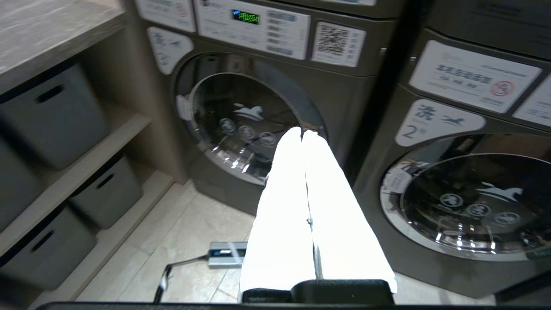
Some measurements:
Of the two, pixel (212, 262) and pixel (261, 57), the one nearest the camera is pixel (261, 57).
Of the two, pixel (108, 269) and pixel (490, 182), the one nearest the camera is pixel (490, 182).
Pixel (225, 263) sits 46 inches from the camera.
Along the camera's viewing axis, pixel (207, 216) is 53 inches out.
